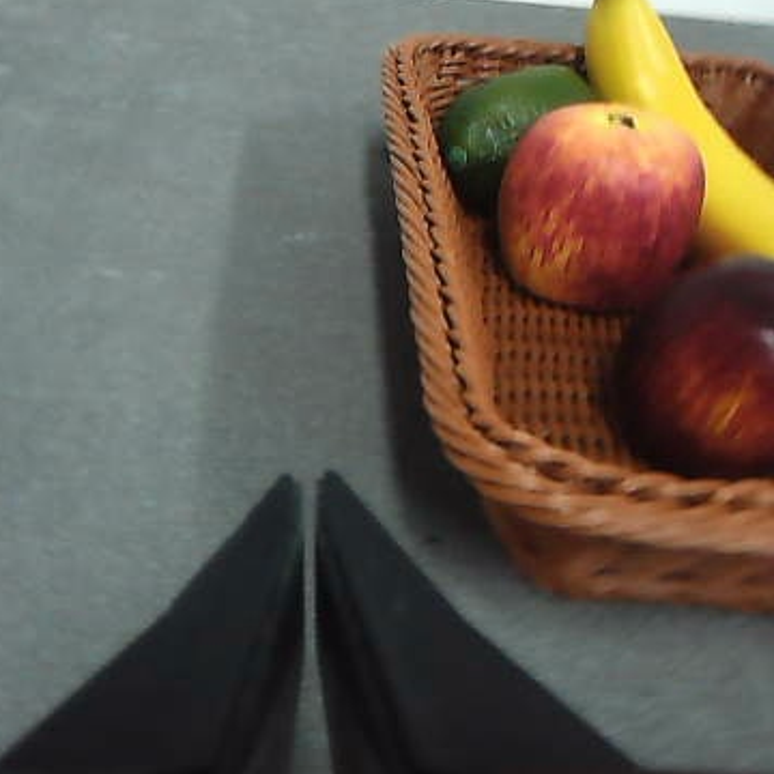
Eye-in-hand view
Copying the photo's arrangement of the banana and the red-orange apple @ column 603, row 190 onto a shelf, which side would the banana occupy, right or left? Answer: Right
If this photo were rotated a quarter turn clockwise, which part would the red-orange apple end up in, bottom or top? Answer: Bottom
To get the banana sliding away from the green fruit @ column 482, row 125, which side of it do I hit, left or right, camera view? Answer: Left
